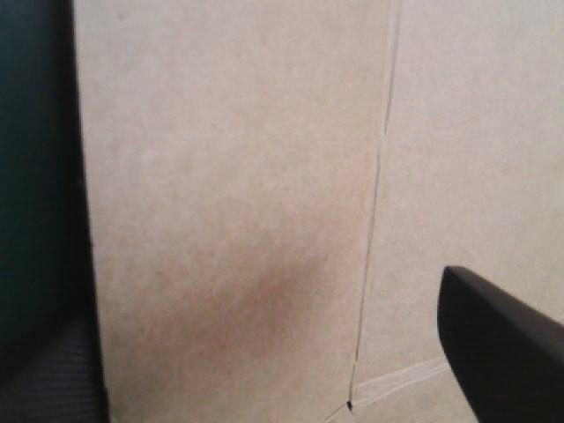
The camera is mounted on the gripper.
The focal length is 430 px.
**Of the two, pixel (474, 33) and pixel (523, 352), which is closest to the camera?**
Looks like pixel (523, 352).

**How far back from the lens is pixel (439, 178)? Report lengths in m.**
I'd estimate 0.166m.

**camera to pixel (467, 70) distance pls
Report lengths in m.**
Estimated at 0.156m.

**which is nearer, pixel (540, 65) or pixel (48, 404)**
Pixel (48, 404).

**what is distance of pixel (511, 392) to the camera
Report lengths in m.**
The camera is 0.087m from pixel (511, 392).

